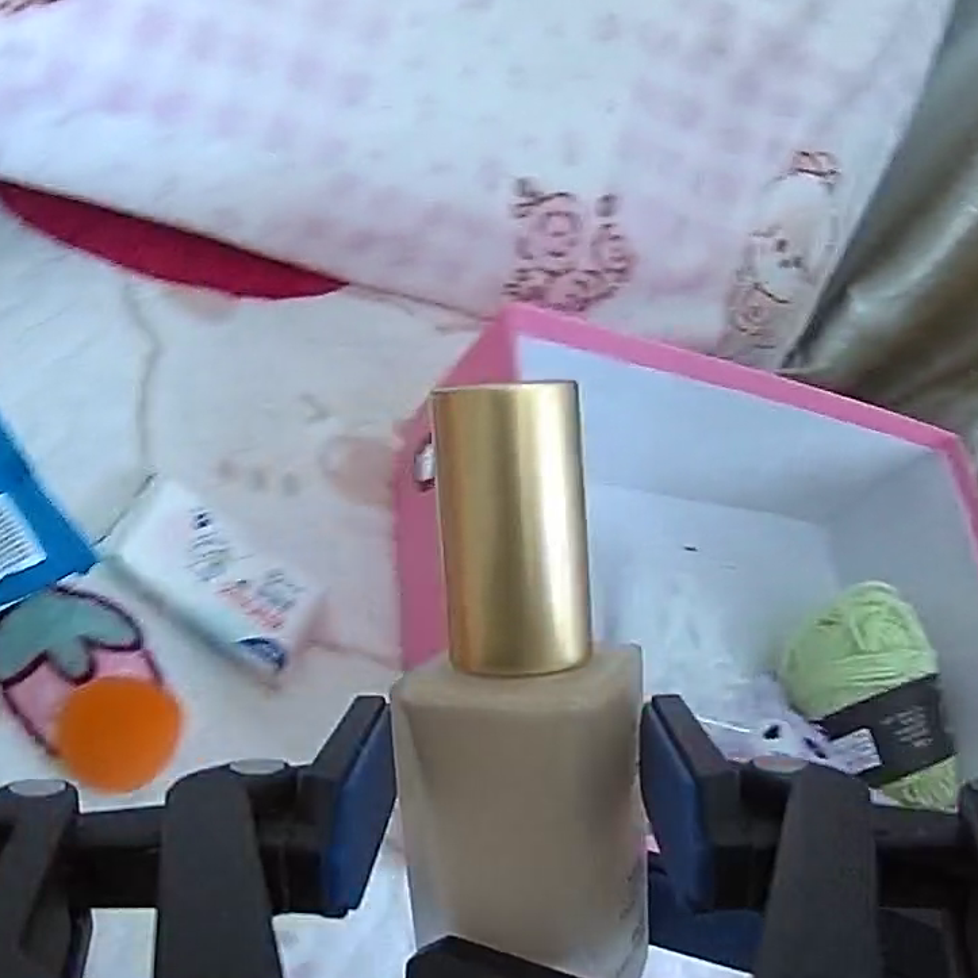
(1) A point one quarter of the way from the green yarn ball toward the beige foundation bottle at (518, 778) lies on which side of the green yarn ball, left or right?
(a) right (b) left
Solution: (b)
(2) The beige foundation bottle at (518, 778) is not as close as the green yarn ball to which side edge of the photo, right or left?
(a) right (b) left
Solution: (a)
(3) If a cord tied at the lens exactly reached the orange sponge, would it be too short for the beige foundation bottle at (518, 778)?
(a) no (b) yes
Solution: (a)
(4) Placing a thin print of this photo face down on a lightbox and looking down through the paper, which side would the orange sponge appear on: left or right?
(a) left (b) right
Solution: (b)
